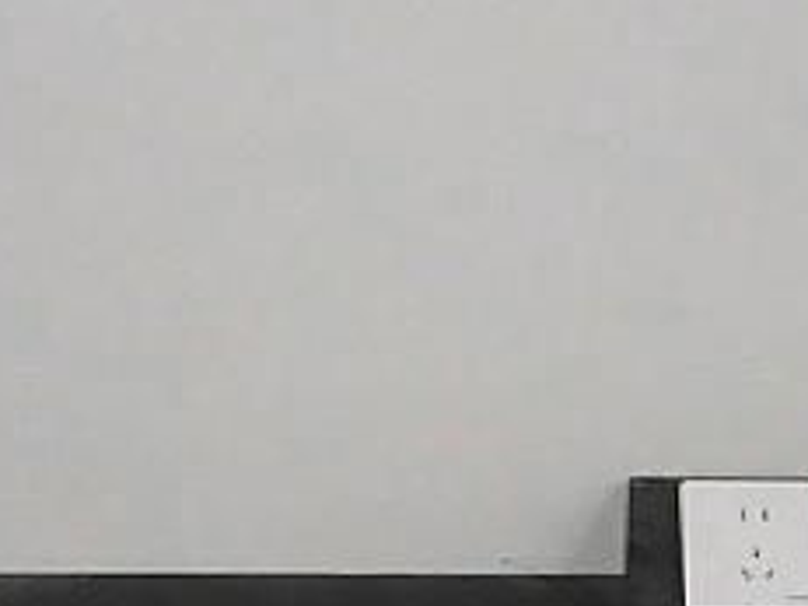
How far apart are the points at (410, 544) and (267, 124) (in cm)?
27.0
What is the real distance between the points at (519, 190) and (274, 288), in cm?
15.1
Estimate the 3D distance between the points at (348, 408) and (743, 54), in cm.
30.6
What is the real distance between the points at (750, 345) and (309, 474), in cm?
27.5
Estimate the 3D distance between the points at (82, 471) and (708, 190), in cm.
40.7
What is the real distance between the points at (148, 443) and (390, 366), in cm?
15.3
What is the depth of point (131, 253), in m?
0.974
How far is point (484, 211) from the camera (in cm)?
96.6
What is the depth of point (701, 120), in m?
0.941
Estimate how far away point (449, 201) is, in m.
0.965
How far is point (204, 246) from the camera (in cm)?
97.1
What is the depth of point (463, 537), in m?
1.057
